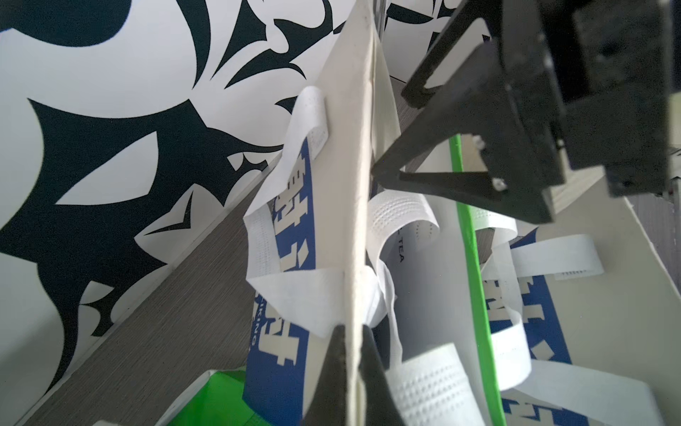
Checking: how far is the surface at (311,246) from my camera right now?
A) 21 centimeters
B) 53 centimeters
C) 13 centimeters
D) 34 centimeters
=> C) 13 centimeters
Checking: how far is the surface at (105,412) from my camera right now?
A) 30 centimeters
B) 56 centimeters
C) 104 centimeters
D) 195 centimeters
=> A) 30 centimeters
Checking: how far is the surface at (497,410) from my camera right now?
A) 10 centimeters
B) 34 centimeters
C) 18 centimeters
=> A) 10 centimeters
Checking: how far is the surface at (536,286) from my camera right now?
A) 15 centimeters
B) 21 centimeters
=> B) 21 centimeters
